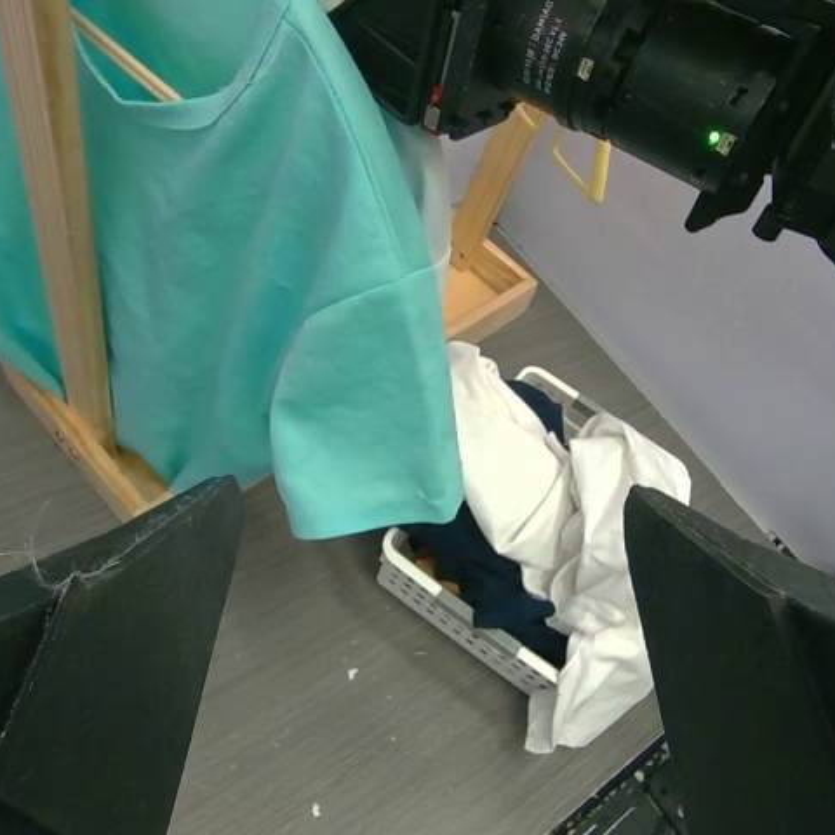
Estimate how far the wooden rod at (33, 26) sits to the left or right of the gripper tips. Left by 18.2 centimetres
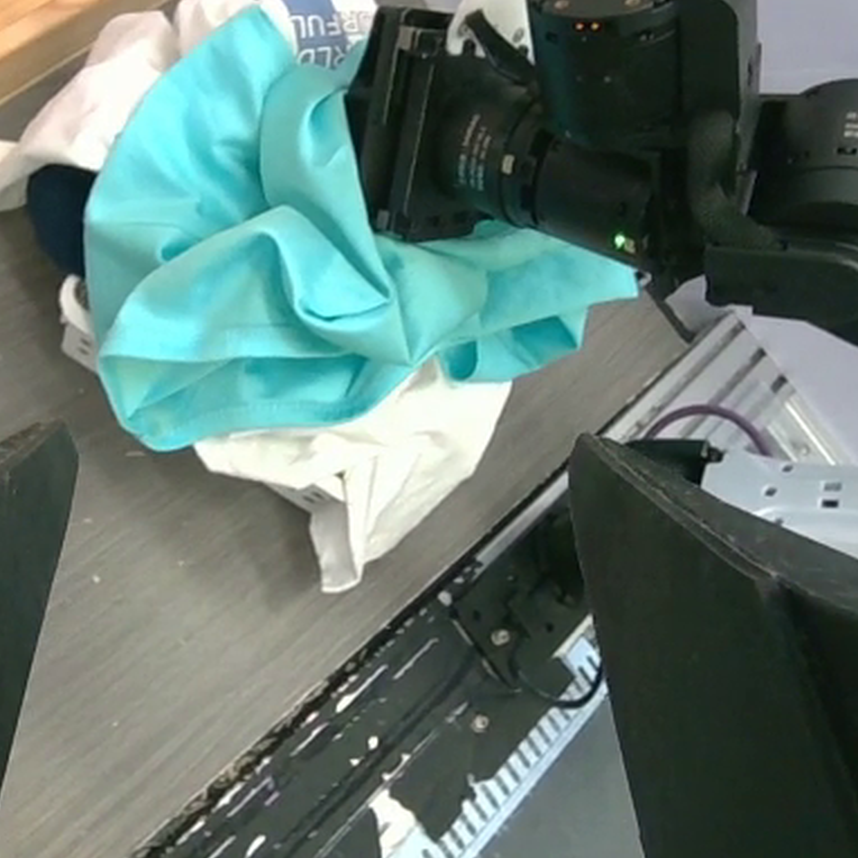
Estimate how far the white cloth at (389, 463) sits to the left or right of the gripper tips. Right by 3.3 centimetres
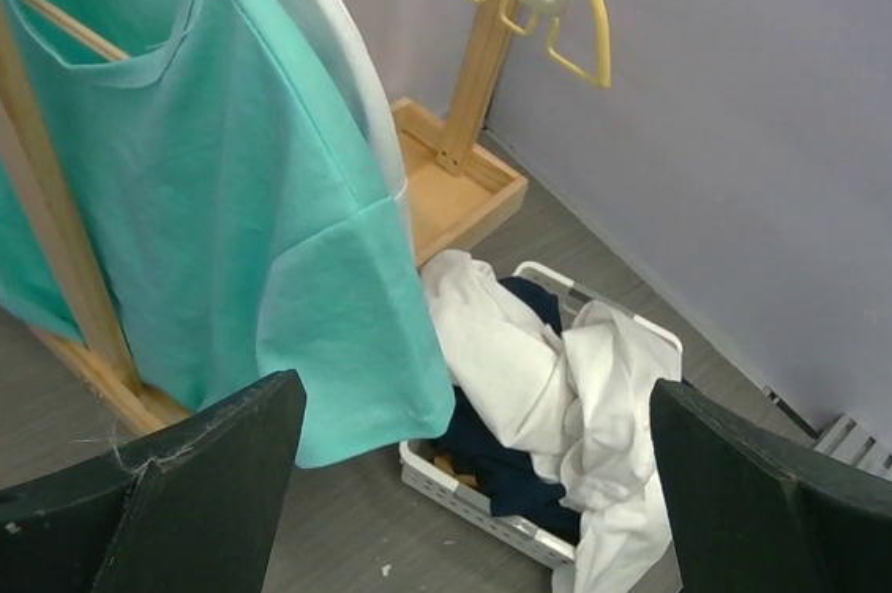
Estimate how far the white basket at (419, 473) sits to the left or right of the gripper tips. Left by 5.9 centimetres
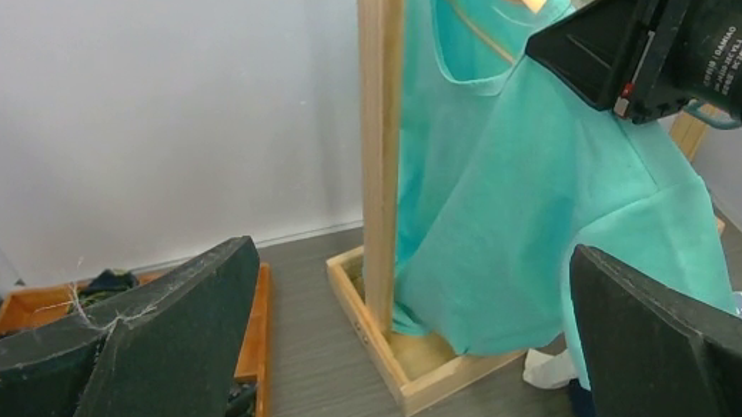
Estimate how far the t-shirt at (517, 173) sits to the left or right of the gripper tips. Right by 7.2 centimetres
